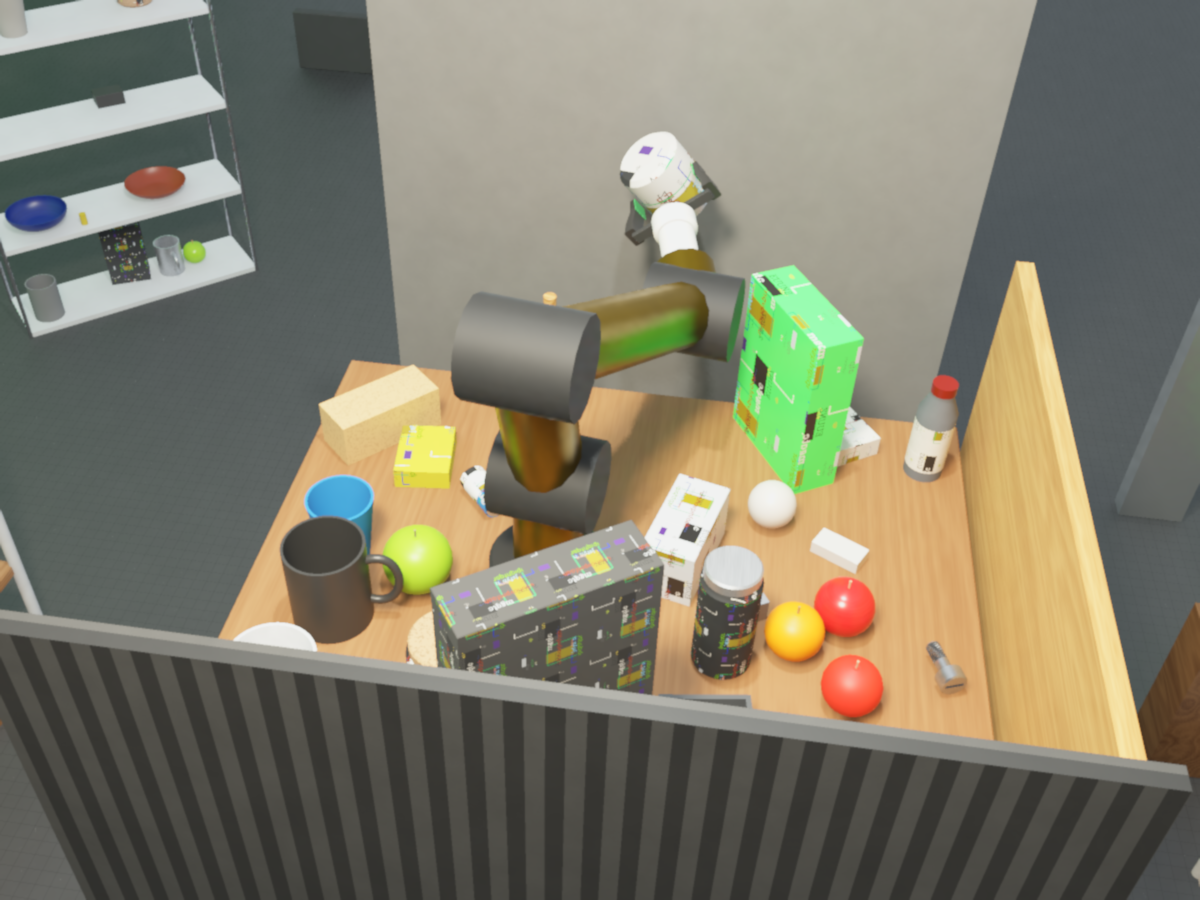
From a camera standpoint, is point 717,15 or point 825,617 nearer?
point 825,617

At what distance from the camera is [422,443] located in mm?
1532

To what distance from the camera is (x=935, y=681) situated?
130.0cm

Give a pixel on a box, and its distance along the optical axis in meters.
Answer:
(688, 534), 1.362 meters

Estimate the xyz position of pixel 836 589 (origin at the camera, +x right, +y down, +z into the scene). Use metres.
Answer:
(0.253, 0.149, 1.327)

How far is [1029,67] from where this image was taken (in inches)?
177.13

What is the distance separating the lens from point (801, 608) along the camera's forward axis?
1307 millimetres

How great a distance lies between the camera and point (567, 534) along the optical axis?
131.8cm

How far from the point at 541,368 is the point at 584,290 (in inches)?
31.93

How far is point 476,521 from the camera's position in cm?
147.1

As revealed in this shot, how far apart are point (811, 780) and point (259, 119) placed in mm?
3643

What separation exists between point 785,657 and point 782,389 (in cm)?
34.0

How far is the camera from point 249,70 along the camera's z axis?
168.60 inches

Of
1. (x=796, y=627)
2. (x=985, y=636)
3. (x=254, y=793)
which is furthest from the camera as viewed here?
(x=985, y=636)

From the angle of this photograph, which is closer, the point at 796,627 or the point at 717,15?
the point at 796,627

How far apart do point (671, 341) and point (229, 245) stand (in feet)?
7.878

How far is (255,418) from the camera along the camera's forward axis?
289.9 cm

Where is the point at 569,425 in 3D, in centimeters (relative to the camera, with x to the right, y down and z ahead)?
(-2.9, -2.3, 118.2)
